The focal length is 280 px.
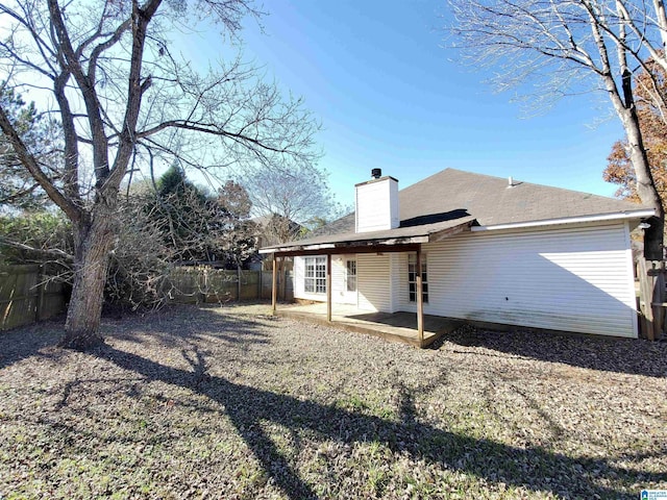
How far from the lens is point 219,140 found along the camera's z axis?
5953 millimetres

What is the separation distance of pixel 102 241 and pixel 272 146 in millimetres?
3646

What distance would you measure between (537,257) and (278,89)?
23.1 feet

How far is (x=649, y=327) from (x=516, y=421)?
5.12m

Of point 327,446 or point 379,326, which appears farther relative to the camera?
point 379,326

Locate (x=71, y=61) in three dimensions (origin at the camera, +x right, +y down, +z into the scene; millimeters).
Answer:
(-4595, -3298, 4949)

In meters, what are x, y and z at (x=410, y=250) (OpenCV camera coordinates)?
(1.71, 0.01, 6.30)

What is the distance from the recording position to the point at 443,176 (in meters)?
11.3

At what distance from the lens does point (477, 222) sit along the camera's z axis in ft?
24.3

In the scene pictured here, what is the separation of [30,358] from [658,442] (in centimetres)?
866

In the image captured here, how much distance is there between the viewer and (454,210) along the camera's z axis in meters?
8.45

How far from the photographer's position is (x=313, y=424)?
10.4ft

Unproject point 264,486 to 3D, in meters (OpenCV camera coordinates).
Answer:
(-0.56, 1.92, 2.29)

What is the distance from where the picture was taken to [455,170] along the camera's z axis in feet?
36.9

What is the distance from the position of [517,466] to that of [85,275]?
22.1 feet

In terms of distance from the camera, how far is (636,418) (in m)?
3.30

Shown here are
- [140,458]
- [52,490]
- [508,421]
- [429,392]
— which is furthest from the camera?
[429,392]

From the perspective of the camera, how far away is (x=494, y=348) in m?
6.06

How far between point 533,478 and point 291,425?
7.51 feet

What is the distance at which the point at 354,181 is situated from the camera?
9734 mm

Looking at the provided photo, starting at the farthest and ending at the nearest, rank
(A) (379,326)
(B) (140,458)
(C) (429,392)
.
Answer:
(A) (379,326) → (C) (429,392) → (B) (140,458)

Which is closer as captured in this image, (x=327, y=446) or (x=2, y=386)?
(x=327, y=446)

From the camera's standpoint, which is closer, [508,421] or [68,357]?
[508,421]
